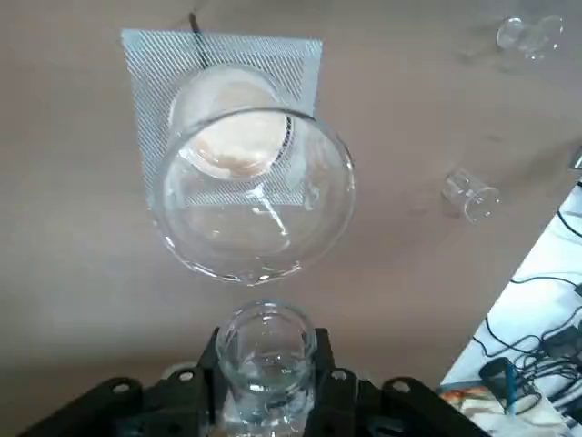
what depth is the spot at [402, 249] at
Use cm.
Approximately 55.3 centimetres.

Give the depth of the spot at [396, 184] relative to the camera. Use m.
0.480 metres.

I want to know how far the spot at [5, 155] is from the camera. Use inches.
About 13.8 inches from the camera.

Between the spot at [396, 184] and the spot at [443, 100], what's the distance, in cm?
Looks like 11.8 centimetres.

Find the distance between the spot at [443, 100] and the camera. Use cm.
Roughly 42.5 centimetres.

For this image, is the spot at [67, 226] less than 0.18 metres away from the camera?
Nope.

